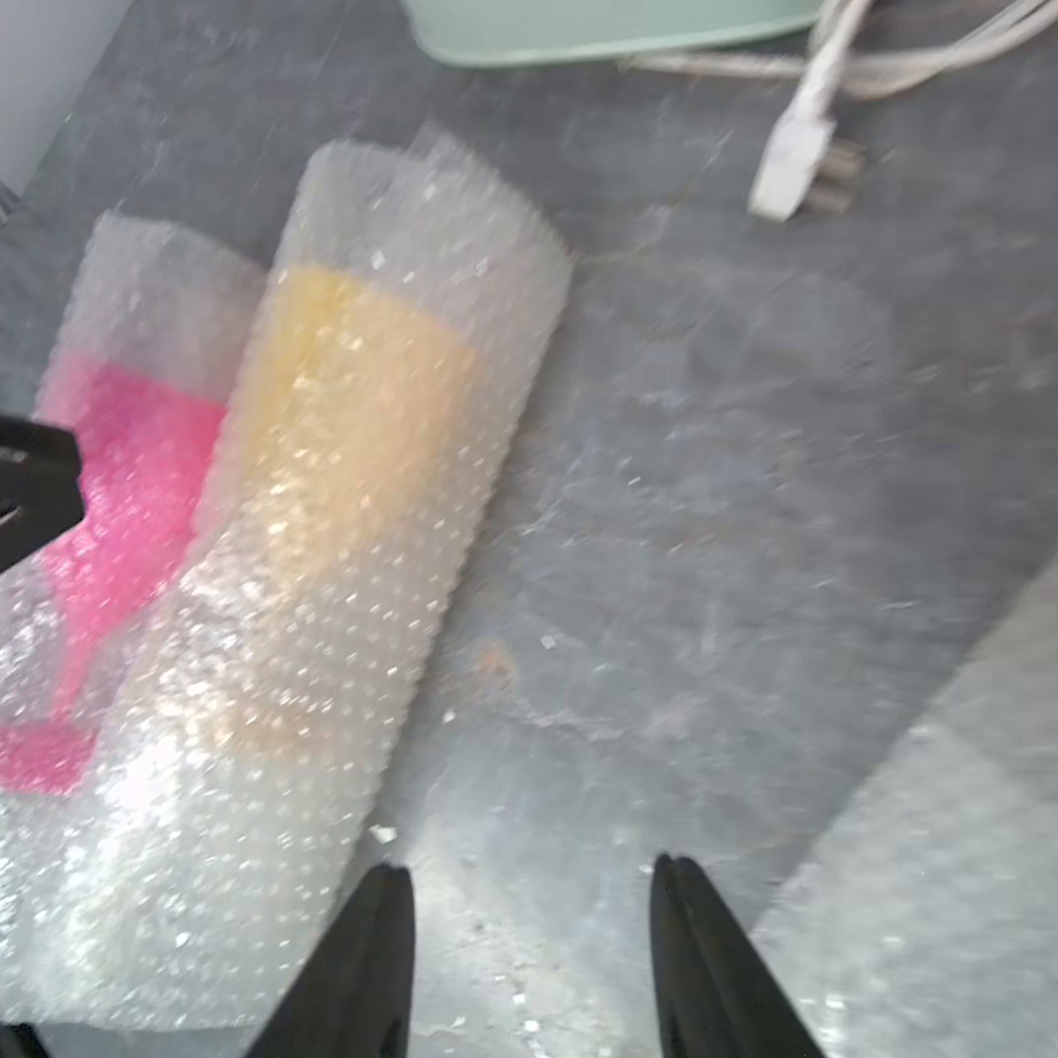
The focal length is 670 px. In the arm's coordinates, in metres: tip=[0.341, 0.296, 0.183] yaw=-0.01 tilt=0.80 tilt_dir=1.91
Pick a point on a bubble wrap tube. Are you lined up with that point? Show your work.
Bubble wrap tube: at (167, 926)
Going straight down, the gripper lands at: (685, 785)
Gap right in the image ≈ -0.171 m
Gap up in the image ≈ -0.043 m
Image right, in the arm's axes = (cos(yaw), sin(yaw)) = (cos(-0.01), sin(-0.01)) = (1.000, -0.010)
Image up, in the arm's axes = (-sin(yaw), cos(yaw)) = (0.010, 1.000)
Move = gap right · image right + gap up · image up = -0.171 · (1.000, -0.010) + (-0.043) · (0.010, 1.000) = (-0.171, -0.041) m
Target = tip + move = (0.341, 0.296) + (-0.171, -0.041) = (0.170, 0.255) m
Distance to move = √((-0.171)² + (-0.041)²) = 0.176 m
Lined up (within 0.02 m)? 0.176 ≥ 0.02, so no
